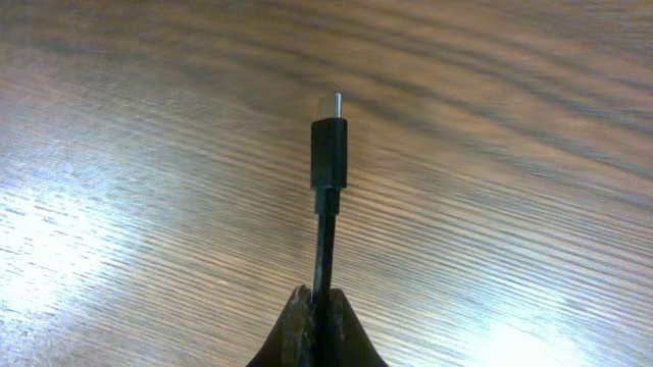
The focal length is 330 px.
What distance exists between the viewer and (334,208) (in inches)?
3.55

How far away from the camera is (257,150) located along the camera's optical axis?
11.0 cm

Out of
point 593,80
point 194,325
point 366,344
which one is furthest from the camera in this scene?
point 194,325

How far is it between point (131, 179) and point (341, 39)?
0.087 m

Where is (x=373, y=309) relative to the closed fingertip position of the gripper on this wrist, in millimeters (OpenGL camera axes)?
(18, -10, -23)

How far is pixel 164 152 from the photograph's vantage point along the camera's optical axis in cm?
11.4

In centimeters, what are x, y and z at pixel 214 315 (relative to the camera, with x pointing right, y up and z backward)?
(-4.1, -5.1, -12.5)

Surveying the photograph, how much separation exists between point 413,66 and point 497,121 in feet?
0.100

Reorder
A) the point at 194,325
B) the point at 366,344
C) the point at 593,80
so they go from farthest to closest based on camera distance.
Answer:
the point at 194,325 → the point at 593,80 → the point at 366,344

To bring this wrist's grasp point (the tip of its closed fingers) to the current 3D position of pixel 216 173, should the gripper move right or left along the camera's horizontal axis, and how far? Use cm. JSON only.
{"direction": "left", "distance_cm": 3.6}

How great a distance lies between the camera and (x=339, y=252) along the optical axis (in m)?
0.114

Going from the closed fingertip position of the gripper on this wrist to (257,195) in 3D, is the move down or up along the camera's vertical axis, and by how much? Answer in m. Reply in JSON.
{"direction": "up", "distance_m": 0.030}

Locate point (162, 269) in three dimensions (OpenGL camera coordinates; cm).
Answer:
(-6.0, -3.3, -12.3)

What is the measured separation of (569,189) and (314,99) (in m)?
0.084

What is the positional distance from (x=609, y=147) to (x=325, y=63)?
0.089 meters

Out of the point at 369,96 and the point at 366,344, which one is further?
the point at 369,96

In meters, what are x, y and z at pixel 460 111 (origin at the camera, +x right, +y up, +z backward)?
(0.042, 0.022, -0.101)

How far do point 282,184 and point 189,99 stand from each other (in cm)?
4.1

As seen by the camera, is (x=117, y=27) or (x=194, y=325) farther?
(x=194, y=325)

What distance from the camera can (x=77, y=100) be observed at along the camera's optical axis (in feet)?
0.372

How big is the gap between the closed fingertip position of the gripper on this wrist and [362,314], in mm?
30

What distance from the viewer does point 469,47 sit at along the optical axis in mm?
97

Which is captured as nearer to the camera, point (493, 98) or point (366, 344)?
point (366, 344)

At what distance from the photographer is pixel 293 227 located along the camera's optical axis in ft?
0.375

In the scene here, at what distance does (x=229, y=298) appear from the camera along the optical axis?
123mm

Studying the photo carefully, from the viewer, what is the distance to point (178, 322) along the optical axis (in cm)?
12.8

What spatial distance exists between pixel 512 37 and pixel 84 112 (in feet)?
0.461
